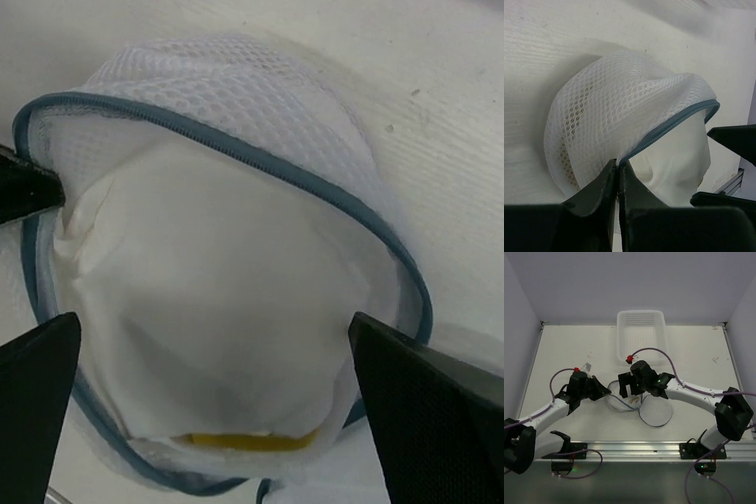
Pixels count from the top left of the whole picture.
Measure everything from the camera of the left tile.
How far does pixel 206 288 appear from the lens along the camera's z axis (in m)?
0.165

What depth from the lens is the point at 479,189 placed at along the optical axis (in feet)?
0.708

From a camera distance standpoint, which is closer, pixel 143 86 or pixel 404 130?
pixel 143 86

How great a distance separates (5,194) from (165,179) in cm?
6.1

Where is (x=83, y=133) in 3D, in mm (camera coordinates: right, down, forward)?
(-58, -41, 158)

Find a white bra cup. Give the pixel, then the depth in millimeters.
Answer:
(218, 306), 166 millimeters

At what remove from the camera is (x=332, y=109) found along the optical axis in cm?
21.3

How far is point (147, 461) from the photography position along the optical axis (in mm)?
178

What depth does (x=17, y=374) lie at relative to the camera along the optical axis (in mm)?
99

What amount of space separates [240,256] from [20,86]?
0.188m

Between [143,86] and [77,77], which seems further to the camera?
[77,77]

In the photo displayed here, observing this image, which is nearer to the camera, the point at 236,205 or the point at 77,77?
the point at 236,205

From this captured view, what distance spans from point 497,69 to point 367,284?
4.66 inches

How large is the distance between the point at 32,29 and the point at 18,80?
0.029 meters

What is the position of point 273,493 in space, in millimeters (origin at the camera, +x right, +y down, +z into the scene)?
(12, 135, 261)

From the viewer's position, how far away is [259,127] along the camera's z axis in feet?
0.483

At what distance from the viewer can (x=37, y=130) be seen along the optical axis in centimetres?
16.2

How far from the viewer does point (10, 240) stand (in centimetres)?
18.7
